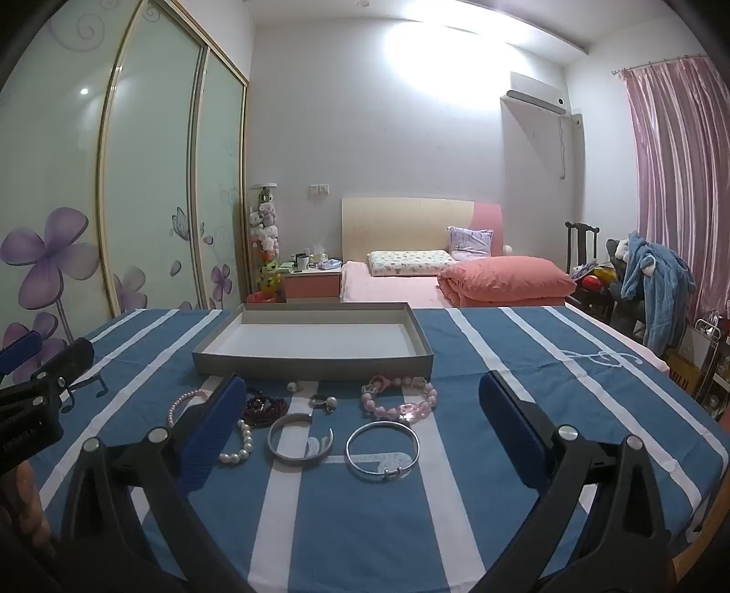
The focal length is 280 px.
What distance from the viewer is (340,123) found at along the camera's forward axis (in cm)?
209.1

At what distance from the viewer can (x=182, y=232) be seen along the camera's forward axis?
1.362 metres

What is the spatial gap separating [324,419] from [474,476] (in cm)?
16.1

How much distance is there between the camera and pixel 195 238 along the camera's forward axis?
4.849 ft

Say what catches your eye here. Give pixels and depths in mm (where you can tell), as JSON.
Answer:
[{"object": "pearl ring", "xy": [323, 402]}, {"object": "thin silver bangle", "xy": [382, 449]}, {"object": "open silver cuff", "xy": [299, 439], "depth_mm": 244}, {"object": "small pearl stud", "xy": [293, 387], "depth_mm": 315}]

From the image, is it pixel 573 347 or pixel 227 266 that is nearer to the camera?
pixel 573 347

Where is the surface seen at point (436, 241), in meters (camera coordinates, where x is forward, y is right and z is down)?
(2.350, 0.635, -0.486)

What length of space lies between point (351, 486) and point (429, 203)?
2366mm

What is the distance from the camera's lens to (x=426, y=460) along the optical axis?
0.714 ft

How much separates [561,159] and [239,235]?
3.366 m

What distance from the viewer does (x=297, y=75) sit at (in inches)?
75.25

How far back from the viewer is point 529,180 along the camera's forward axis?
2280 millimetres

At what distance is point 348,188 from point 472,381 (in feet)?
7.252

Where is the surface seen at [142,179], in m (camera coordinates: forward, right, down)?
(0.933, -1.052, -0.562)

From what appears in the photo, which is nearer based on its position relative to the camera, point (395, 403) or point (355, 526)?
point (355, 526)

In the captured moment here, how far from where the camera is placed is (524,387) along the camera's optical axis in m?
0.304

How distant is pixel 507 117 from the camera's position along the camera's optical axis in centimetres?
208.9

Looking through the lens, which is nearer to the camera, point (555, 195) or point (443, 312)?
point (443, 312)
